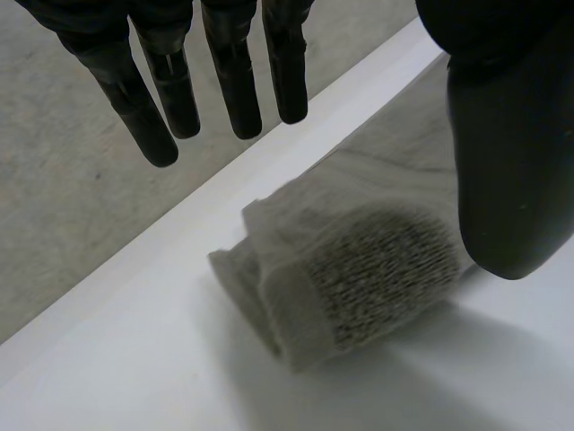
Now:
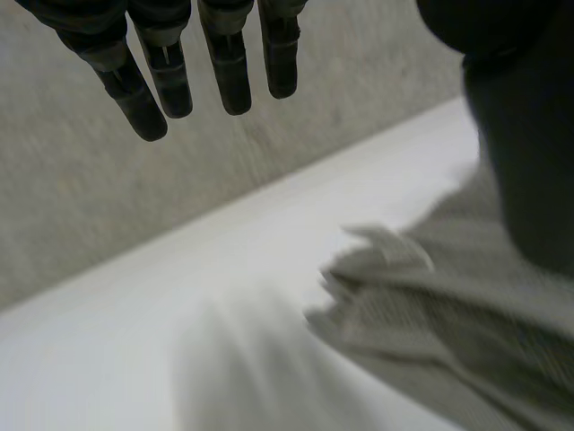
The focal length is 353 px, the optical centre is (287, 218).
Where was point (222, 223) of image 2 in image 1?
[215, 195]
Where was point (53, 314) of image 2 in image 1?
[27, 361]
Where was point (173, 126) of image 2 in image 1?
hidden
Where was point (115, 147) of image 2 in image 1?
[54, 133]
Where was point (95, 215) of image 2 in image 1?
[53, 224]
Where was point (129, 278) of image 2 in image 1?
[116, 289]
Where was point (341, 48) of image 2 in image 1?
out of view
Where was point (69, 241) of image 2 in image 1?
[29, 265]
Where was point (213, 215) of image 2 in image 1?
[199, 192]
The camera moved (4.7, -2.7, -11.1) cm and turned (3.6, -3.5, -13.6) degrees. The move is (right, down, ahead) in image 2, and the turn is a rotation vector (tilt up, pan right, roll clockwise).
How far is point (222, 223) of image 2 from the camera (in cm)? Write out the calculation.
Match in image 1: (215, 195)
Lens distortion: small
With the camera's turn undone = (215, 195) rotated by (-3.6, 3.5, 13.6) degrees = (242, 204)
Parallax in x = 242 − 222 = 20 px
Pixels from centre = 242 − 287 = -45 px
Depth = (focal length × move right − pixels from centre × move ahead) / parallax = (353 × 4.7 − (-45) × (-11.1)) / 20 = (1659.1 − 499.5) / 20 = 1159.6 / 20 = 58.0 cm
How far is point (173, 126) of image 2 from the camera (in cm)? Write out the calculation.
Match in image 1: hidden, so can't triangulate
Depth ≈ 62.5 cm
